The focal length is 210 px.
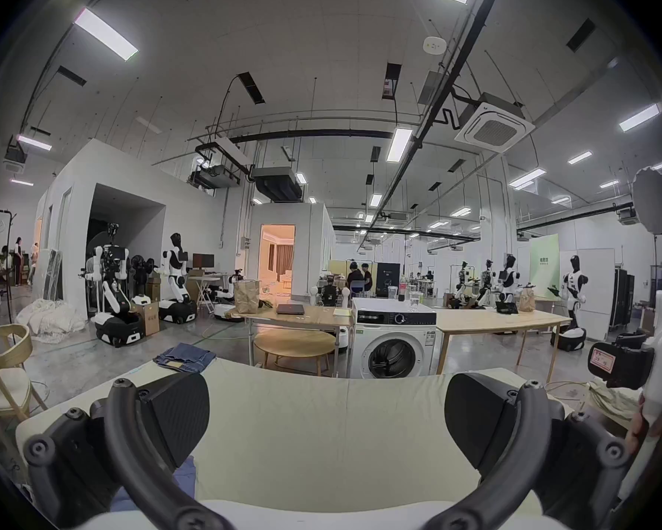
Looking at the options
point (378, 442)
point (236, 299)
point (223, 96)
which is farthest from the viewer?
point (223, 96)

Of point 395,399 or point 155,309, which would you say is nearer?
point 395,399

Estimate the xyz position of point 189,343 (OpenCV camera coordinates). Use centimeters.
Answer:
(-188.7, 103.2, 227.7)

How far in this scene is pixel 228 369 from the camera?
905 millimetres

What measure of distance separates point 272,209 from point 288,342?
212.96 inches

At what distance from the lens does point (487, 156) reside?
4995 mm

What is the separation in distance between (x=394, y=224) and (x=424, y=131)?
555.9 centimetres

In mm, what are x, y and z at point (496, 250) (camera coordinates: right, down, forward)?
(4945, -457, 5076)

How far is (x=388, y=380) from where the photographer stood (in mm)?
937

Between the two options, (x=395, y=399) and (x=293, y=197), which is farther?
(x=293, y=197)

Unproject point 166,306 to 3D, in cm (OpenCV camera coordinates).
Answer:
(-277.4, 68.6, 281.7)

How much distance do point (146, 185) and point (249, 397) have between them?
4.757 m

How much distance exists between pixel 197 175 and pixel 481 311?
656.8 cm

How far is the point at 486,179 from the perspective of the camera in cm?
523.8

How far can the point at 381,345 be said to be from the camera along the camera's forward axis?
1376 millimetres

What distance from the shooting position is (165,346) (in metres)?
1.994

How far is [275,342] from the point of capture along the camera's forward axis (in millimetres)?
1734

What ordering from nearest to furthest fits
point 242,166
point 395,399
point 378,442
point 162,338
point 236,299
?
point 378,442 → point 395,399 → point 236,299 → point 162,338 → point 242,166

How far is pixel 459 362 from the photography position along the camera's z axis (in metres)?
2.298

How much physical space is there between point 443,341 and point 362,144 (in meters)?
6.567

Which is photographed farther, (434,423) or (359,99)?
(359,99)

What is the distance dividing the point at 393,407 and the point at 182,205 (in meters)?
5.678

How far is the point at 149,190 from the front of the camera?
320.0 cm
